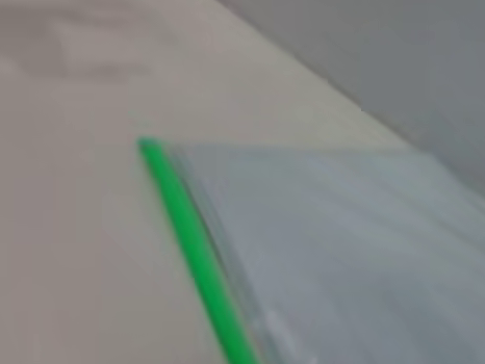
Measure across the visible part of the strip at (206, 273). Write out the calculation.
Real span ~ 1.4 cm
Endpoints: (194, 279), (220, 268)
Span in the image = sqrt((220 - 194)**2 + (279 - 268)**2) = 28 px
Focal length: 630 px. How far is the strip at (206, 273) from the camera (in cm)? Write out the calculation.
Depth = focal length * real span / span in the image = 630 * 1.4 / 28 = 31.5 cm
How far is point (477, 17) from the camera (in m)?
0.438
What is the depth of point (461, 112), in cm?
46.1
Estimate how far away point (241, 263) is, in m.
0.310
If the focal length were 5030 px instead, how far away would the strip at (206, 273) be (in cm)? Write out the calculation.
Depth = focal length * real span / span in the image = 5030 * 1.4 / 28 = 251.5 cm
